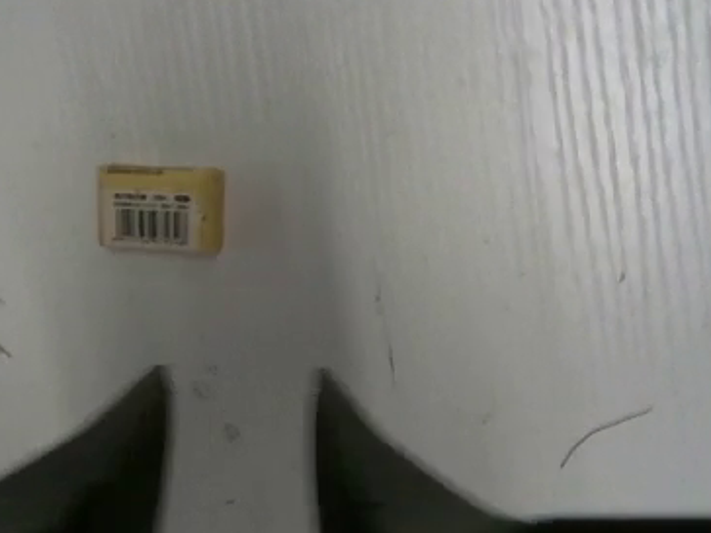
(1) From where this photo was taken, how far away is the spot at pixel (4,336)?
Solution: 22.5 centimetres.
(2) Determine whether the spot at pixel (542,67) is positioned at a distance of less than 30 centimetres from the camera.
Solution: Yes.
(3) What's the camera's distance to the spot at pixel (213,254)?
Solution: 21.4 centimetres.
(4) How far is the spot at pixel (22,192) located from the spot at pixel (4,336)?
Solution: 4.6 centimetres.
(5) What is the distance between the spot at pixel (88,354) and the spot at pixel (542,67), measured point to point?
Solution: 14.9 centimetres.
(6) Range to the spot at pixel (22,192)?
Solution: 21.6 centimetres.
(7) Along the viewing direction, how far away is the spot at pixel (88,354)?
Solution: 22.3 centimetres.
